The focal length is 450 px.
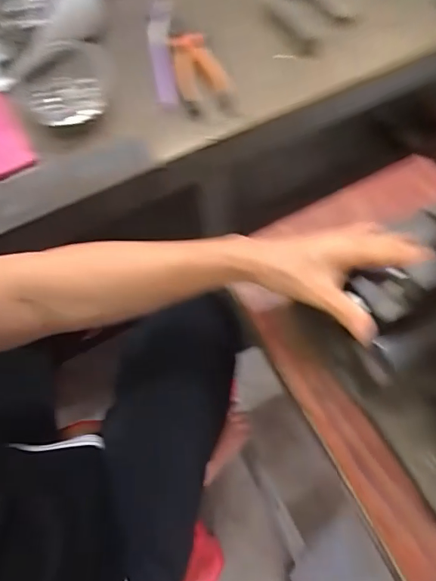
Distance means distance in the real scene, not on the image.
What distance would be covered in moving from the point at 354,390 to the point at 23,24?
55.6cm

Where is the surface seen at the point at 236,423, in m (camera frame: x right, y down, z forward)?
(0.038, 0.273, 0.913)

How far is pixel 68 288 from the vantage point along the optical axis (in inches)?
15.25

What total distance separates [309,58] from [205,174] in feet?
0.645

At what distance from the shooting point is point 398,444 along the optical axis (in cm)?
41.5

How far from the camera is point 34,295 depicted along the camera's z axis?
0.387 meters

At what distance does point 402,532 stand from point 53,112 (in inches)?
22.74

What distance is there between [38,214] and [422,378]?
424 mm

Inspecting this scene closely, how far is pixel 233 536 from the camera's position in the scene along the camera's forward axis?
978mm

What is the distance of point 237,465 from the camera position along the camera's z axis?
3.327 feet

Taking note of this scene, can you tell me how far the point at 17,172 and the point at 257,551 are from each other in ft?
2.898

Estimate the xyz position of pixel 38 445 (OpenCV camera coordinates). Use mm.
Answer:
(-209, 181, 526)

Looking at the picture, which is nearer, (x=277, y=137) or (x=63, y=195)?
(x=63, y=195)

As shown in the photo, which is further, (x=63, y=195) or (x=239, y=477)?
(x=239, y=477)

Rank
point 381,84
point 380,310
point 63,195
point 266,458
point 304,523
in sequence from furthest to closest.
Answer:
point 266,458 → point 304,523 → point 381,84 → point 63,195 → point 380,310

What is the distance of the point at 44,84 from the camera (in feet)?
1.818

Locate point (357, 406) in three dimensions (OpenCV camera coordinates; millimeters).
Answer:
(137, 115, 436)

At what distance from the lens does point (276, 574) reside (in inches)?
37.33

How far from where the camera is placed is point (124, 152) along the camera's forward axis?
528mm

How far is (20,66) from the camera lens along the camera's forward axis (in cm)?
55.9

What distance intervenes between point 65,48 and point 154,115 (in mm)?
128

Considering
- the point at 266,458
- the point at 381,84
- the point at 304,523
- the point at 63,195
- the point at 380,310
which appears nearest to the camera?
the point at 380,310

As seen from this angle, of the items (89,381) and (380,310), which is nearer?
(380,310)
